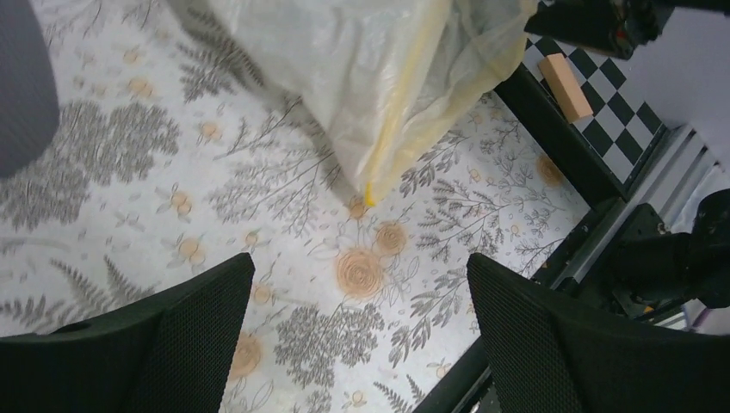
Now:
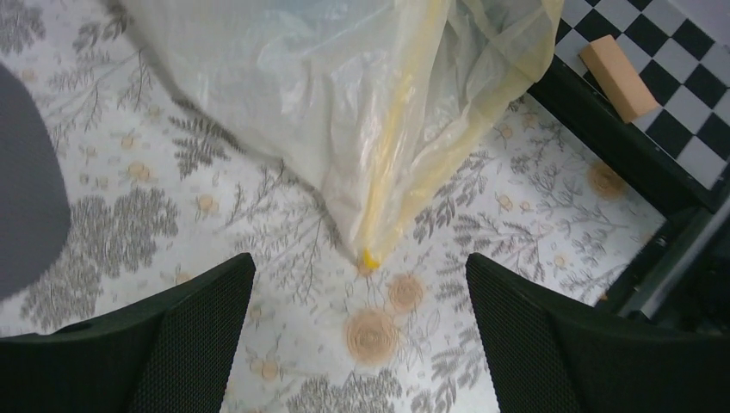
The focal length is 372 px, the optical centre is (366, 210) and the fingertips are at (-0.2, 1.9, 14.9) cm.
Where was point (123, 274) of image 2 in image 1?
[114, 183]
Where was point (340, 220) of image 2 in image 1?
[347, 156]
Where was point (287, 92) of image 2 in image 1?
[319, 28]
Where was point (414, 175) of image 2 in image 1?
[405, 137]
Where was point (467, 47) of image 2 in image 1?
[454, 40]
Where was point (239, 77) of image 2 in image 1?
[274, 6]
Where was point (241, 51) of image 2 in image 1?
out of view
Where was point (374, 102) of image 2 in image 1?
[394, 54]
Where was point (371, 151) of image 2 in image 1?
[388, 94]
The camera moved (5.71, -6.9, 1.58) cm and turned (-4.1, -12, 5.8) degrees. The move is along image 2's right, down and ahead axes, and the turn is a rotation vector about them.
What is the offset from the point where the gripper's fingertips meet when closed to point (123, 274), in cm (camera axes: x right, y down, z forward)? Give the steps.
Match in image 1: (114, 183)
Lens distortion: small
Corrected for the turn = (114, 183) rotated by (4.1, 12, -5.8) degrees = (211, 180)
Disparity in y = 180 − 274 = -94 px
Pixels from centre = 180 − 210 = -30 px
Depth = (focal length × move down − pixels from centre × move ahead) / disparity = (372 × (-6.9) − (-30) × 1.58) / (-94) = (-2566.8 − (-47.4)) / (-94) = -2519.4 / (-94) = 26.8 cm
Right of the camera ≈ -17.8 cm
Down from the camera ≈ 4.6 cm
From the fingertips = (right, down, depth) − fingertips = (-17.8, 4.6, 26.8) − (-0.2, 1.9, 14.9) = (-17.6, 2.7, 11.9) cm
Between the fingers? no
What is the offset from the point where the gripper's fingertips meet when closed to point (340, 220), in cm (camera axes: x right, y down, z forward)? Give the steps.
Match in image 1: (347, 156)
Lens distortion: small
Corrected for the turn = (347, 156) rotated by (4.1, 12, -5.8) degrees = (419, 126)
Disparity in y = 126 − 220 = -94 px
Pixels from centre = 126 − 210 = -84 px
Depth = (focal length × move down − pixels from centre × move ahead) / disparity = (372 × (-6.9) − (-84) × 1.58) / (-94) = (-2566.8 − (-132.72)) / (-94) = -2434.08 / (-94) = 25.9 cm
Right of the camera = (x − centre x) × depth / focal length = (340 − 366) × 25.9 / 372 = -1.8 cm
Down from the camera = (y − centre y) × depth / focal length = (220 − 210) × 25.9 / 372 = 0.7 cm
From the fingertips = (right, down, depth) − fingertips = (-1.8, 0.7, 25.9) − (-0.2, 1.9, 14.9) = (-1.6, -1.2, 11.0) cm
Between the fingers? no
